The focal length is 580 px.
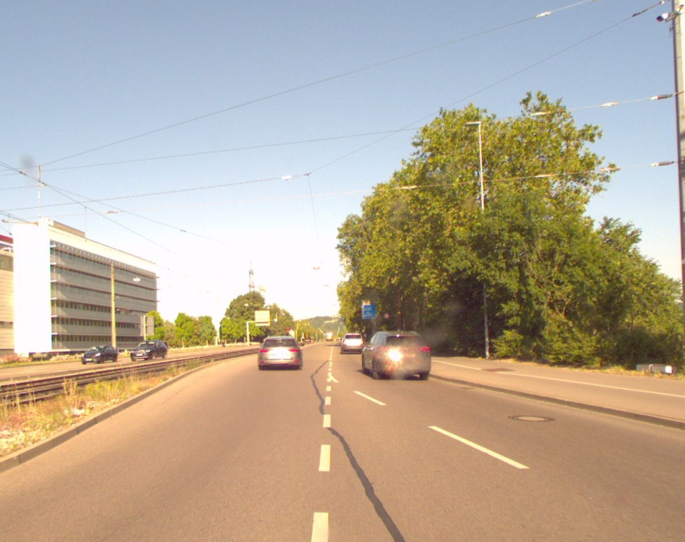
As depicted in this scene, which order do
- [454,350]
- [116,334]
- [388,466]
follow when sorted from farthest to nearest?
[116,334] → [454,350] → [388,466]

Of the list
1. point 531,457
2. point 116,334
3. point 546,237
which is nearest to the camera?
point 531,457

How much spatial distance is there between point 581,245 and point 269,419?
21427 millimetres

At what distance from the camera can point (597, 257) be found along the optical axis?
2721 centimetres

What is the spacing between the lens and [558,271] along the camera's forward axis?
27453 millimetres

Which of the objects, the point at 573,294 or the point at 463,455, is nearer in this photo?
the point at 463,455

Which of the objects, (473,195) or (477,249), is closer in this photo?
(477,249)

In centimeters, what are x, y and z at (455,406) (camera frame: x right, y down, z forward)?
(224, 277, 1217)

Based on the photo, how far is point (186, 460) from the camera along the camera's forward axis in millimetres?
6716

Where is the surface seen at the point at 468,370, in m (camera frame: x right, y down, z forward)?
(4.44, 3.62, 21.70)

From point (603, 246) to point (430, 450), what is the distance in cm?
2516

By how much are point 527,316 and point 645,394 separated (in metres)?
14.8

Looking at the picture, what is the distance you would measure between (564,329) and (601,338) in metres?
2.30

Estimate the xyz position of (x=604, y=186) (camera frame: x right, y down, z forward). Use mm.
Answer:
(13163, -4109, 32755)

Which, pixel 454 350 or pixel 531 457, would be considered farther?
pixel 454 350

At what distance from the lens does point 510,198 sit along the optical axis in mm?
27257

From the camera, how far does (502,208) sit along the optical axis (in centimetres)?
2817

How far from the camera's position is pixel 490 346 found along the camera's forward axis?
3176 cm

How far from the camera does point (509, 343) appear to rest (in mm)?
27204

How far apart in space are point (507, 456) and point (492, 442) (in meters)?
0.95

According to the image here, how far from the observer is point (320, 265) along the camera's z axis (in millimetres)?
53174

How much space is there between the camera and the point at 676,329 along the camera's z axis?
20.2m

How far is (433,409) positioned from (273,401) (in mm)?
3549
